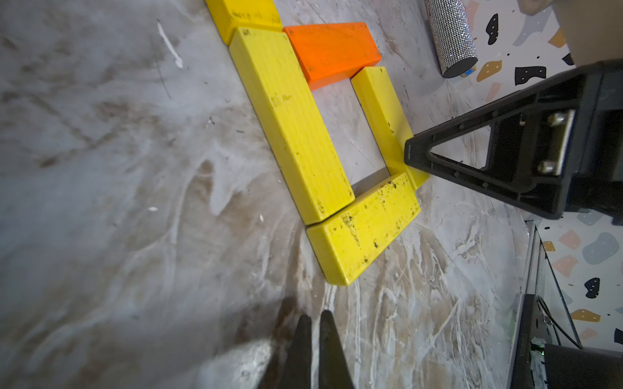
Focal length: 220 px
between the spot at (161, 134) and the spot at (369, 288) which is further from camera -> spot at (369, 288)
Could you work out the distance between the spot at (369, 288) and the spot at (531, 336)? In inches, please. Digits only. -> 11
Is distance camera to the spot at (454, 228) smaller than 5 inches? -> Nope
Is the spot at (531, 336) nearer the camera than the spot at (492, 22) is? -> Yep
